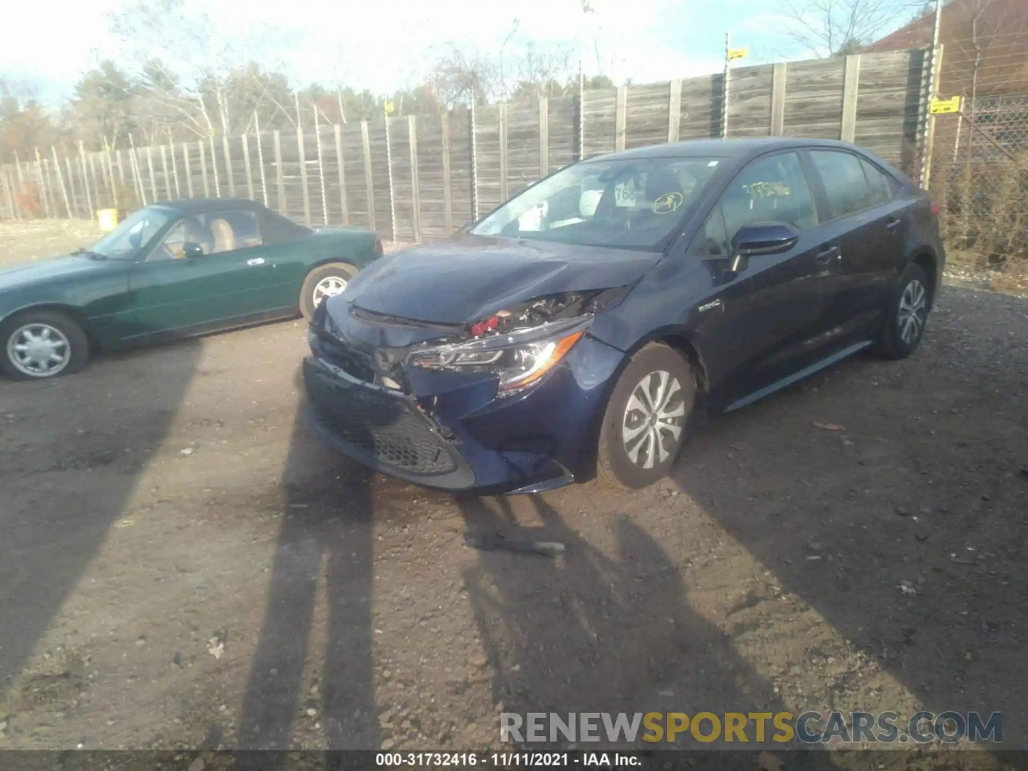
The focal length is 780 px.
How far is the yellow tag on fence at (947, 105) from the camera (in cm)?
902.3
